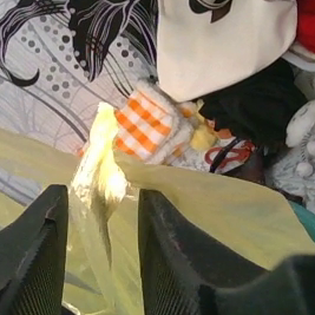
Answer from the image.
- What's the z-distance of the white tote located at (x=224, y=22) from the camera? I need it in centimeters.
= 77.7
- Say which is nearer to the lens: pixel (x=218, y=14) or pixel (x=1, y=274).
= pixel (x=1, y=274)
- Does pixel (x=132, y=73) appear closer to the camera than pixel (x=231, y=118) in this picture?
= Nope.
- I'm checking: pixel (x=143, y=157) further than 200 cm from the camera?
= Nope.
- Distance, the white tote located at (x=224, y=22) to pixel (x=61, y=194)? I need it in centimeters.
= 70.3
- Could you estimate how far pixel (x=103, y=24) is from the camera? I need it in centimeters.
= 84.4
